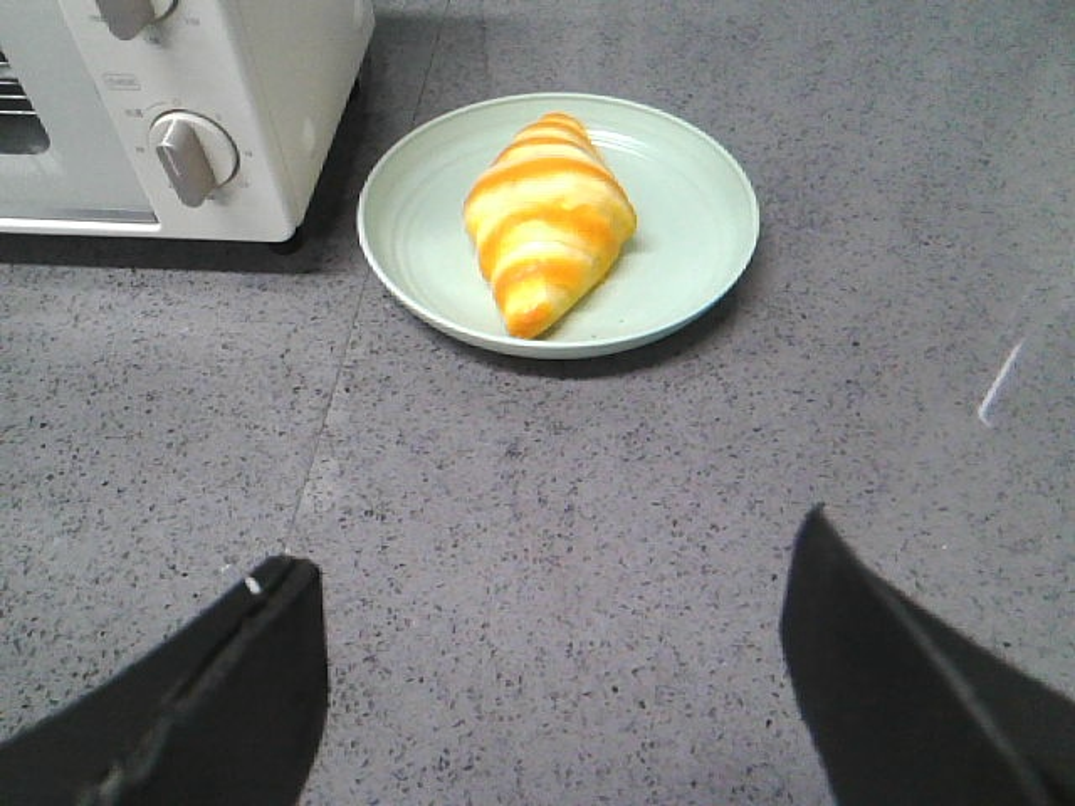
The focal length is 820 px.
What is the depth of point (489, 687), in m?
0.285
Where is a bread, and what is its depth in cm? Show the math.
Position in the image: (550, 219)
Opposite edges: (479, 264), (615, 179)
Apparent size = sqrt((615 - 479)**2 + (264 - 179)**2) = 160 px
Physical size ~ 7.5 cm
Distance = focal length * physical size / apparent size = 820 * 7.5 / 160 = 38.4 cm
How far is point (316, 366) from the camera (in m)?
0.379
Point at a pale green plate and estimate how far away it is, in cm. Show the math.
Position in the image: (689, 252)
Opposite edges: (358, 226), (758, 226)
Apparent size = 758 - 358 = 400 px
Physical size ~ 19.2 cm
Distance = focal length * physical size / apparent size = 820 * 19.2 / 400 = 39.4 cm
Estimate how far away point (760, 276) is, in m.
0.414
